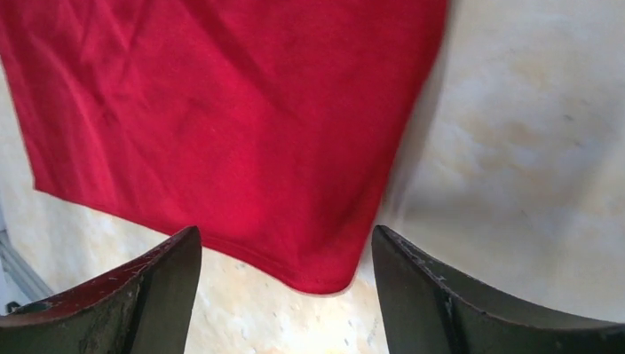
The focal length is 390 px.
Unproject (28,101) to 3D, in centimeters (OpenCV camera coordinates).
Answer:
(-28.5, -7.6, 37.1)

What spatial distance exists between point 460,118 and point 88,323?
0.398 feet

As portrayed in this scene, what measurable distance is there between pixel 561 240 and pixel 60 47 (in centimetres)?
35.6

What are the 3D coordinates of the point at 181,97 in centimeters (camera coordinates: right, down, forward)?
(-7.7, -4.7, 22.2)

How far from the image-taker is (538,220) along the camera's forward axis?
0.126 metres

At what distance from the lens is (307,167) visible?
0.178 meters

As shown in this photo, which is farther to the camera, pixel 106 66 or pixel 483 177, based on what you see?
pixel 106 66

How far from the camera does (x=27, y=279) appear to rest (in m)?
0.562

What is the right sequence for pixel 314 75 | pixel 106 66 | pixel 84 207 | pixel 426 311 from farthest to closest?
pixel 84 207
pixel 106 66
pixel 314 75
pixel 426 311

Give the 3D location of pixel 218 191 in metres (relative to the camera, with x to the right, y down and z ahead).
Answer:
(-0.055, 0.008, 0.222)

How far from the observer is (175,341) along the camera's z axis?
112mm

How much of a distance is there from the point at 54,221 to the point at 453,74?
454mm

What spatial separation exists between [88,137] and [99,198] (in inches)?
2.11

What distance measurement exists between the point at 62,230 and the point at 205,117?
0.308m

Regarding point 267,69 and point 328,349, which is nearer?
point 267,69

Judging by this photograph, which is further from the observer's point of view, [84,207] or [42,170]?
[42,170]

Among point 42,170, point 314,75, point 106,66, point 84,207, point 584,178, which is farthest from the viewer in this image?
point 42,170

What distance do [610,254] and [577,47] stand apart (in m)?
0.061

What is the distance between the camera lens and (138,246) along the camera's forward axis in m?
0.307

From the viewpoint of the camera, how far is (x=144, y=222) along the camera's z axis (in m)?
0.288

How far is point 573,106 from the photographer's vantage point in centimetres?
11.3

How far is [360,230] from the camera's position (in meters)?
0.168

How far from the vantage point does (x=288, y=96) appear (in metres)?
0.174
